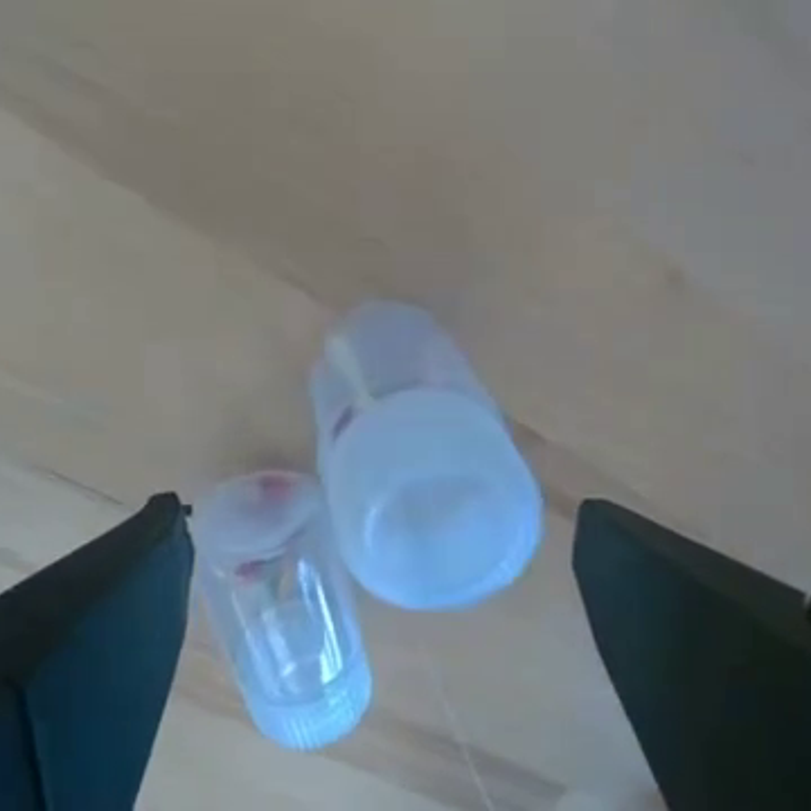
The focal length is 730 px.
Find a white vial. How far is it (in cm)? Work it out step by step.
Location: (271, 577)
Edges: (239, 479), (325, 745)
Size in pixels = √((325 − 239)² + (745 − 479)²) = 280 px
Physical size ≈ 6.7 cm
Distance from the camera = focal length × physical size / size in pixels = 730 × 6.7 / 280 = 17.5 cm
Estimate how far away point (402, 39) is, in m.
0.13
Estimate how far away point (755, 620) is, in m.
0.07
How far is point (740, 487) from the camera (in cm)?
18.3
